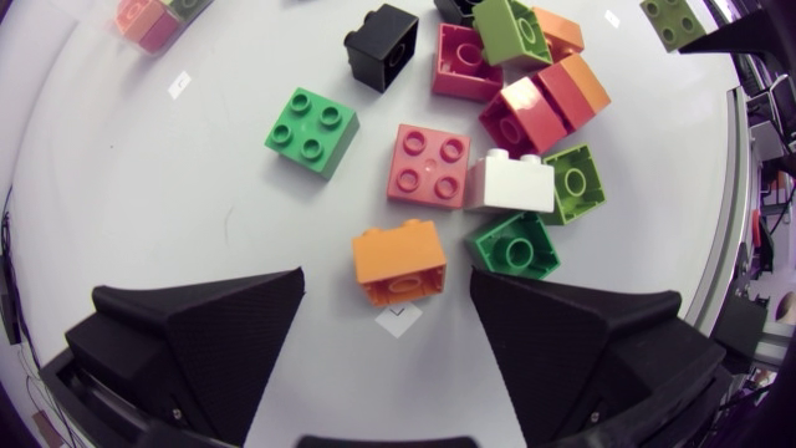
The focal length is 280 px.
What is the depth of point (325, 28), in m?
0.14
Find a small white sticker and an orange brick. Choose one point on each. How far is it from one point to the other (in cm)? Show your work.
Small white sticker: pixel (399, 316), depth ≈ 12.8 cm
Orange brick: pixel (399, 256), depth ≈ 9.7 cm
Gap across the image ≈ 3.6 cm
Depth gap = 12.8 − 9.7 = 3.1 cm
Distance = √(gap across the image² + depth gap²) = √(3.6² + 3.1²) = 4.8 cm
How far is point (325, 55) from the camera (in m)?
0.14
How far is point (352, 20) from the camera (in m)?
0.14
